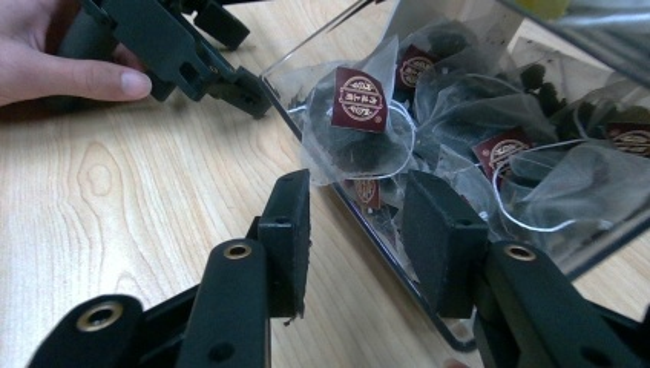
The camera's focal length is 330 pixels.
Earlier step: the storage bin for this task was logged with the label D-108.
How far from the camera would you say the surface at (229, 98) is in inches?
Answer:
About 8.3 inches.
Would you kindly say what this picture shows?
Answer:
The picture shows a black gripper near a clear container of mesh tea bags with dark red tags, while a hand holds another black device nearby.
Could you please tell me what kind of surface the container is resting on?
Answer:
It is resting on a light-coloured surface with a wood-grain pattern.
How much extra distance from the camera does the surface at (305, 25) have compared with the surface at (216, 287) in inches?
Answer:
About 10.6 inches.
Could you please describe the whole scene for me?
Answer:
A clear container holding several mesh tea bags with dark red tags sits on a light wood-grain surface. Black gripper jaws reach in from the bottom of the view, with one jaw over the container. At the upper left, a hand is holding another black gripper-like device near the container's edge.
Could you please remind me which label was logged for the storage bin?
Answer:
The label was D-108.
